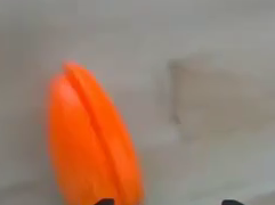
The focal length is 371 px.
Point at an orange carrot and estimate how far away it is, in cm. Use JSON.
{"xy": [95, 164], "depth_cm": 15.1}
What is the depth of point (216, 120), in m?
0.20
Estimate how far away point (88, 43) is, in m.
0.17
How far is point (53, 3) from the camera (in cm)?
16.5
